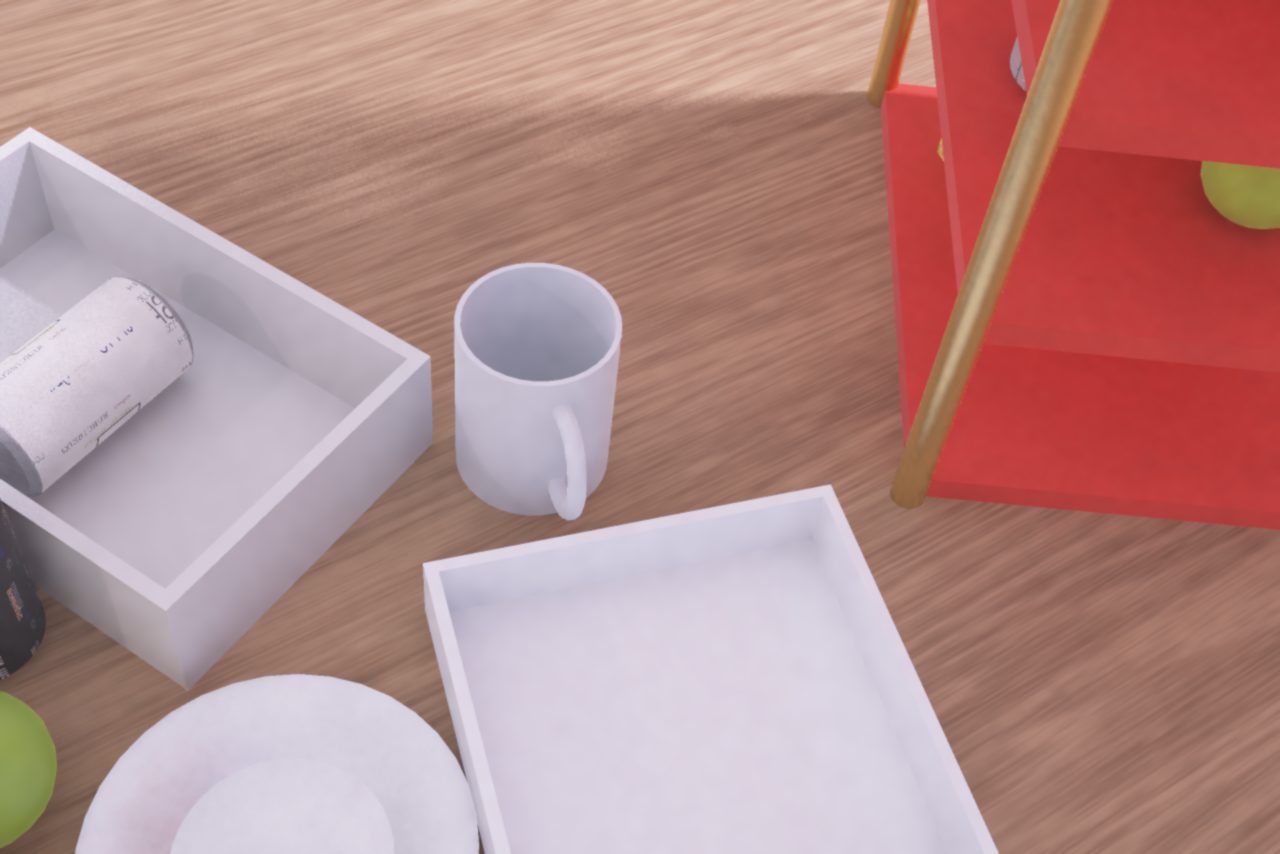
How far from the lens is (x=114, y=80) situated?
1078mm

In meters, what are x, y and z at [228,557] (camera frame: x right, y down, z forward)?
(-0.200, 0.063, 0.759)

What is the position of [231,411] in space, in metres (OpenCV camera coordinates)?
(-0.235, -0.009, 0.901)

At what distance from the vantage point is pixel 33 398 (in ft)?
2.675

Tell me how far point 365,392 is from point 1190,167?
1.591 ft

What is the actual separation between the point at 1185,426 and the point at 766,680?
1.039 feet

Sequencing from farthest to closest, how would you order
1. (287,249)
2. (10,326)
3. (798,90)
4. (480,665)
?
(798,90) > (287,249) > (10,326) > (480,665)

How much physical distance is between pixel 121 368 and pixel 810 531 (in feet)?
1.270

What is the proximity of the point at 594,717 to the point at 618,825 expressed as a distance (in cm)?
6.0

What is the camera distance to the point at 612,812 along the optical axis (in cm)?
76.5

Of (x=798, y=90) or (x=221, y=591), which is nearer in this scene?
(x=221, y=591)

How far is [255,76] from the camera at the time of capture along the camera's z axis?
1.093 metres

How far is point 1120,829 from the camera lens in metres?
0.785

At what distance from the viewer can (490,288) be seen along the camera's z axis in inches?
33.14

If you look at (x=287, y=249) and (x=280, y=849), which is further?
(x=287, y=249)

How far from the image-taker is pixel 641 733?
793mm

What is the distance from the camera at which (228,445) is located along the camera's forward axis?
0.886m
